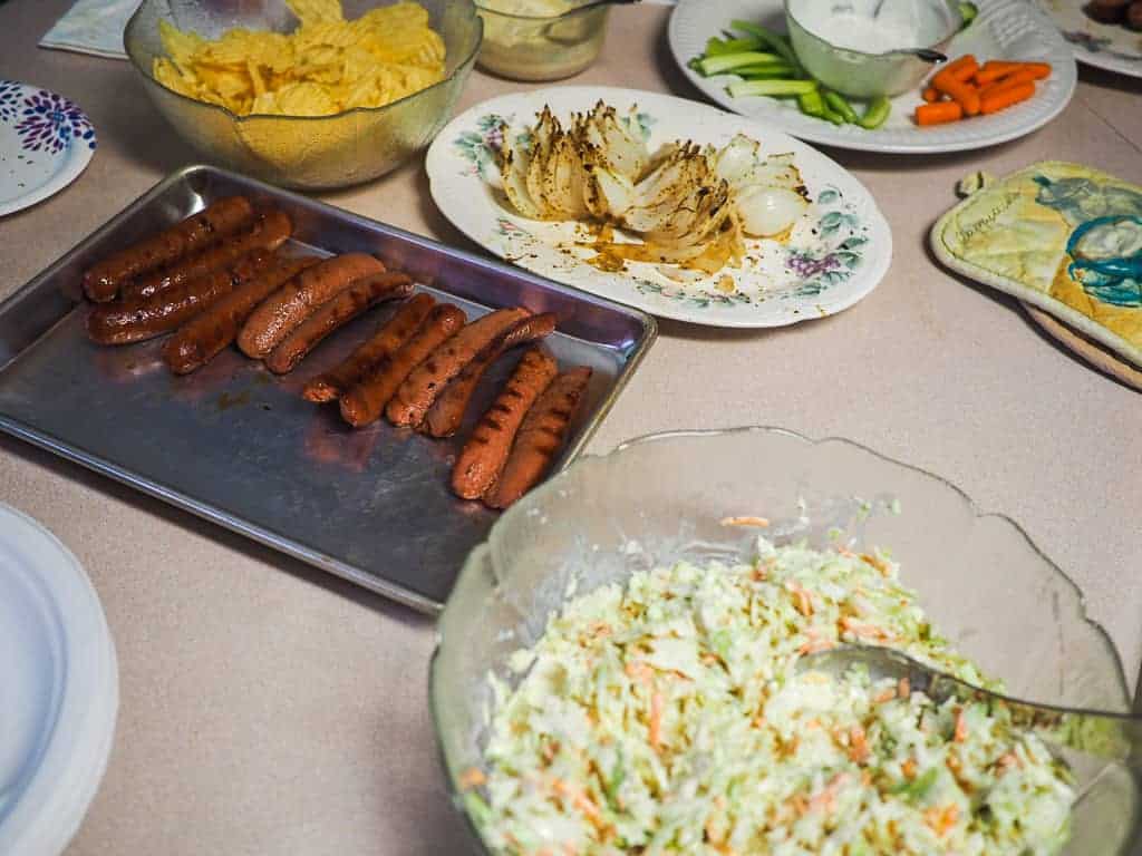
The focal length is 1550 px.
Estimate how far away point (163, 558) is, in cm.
89.4
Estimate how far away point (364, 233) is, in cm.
104.4
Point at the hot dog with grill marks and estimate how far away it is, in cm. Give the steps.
Location: (172, 302)
Edge pixels: (92, 337), (272, 262)
Span in pixels = √((272 - 92)² + (337 - 262)²) = 195 px
Actual span ≈ 12.5 cm
Depth = focal length · actual span / span in pixels = 1550 · 12.5 / 195 = 99.4 cm
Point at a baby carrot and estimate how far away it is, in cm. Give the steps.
Location: (1008, 69)
Edge pixels: (976, 74), (1049, 67)
Span in pixels = √((1049 - 976)² + (74 - 67)²) = 73 px
Actual span ≈ 6.0 cm
Depth = focal length · actual span / span in pixels = 1550 · 6.0 / 73 = 127.4 cm
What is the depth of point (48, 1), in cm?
129.9
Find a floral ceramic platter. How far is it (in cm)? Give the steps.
Location: (715, 299)
Edge pixels: (427, 158), (887, 269)
Span in pixels = √((887 - 427)² + (269 - 158)²) = 473 px
Actual span ≈ 32.9 cm
Depth = focal length · actual span / span in pixels = 1550 · 32.9 / 473 = 107.8 cm
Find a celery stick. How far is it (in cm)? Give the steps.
Location: (771, 87)
Edge pixels: (727, 89), (815, 86)
Span in pixels = √((815 - 727)² + (89 - 86)²) = 88 px
Actual span ≈ 6.9 cm
Depth = focal length · actual span / span in pixels = 1550 · 6.9 / 88 = 121.5 cm
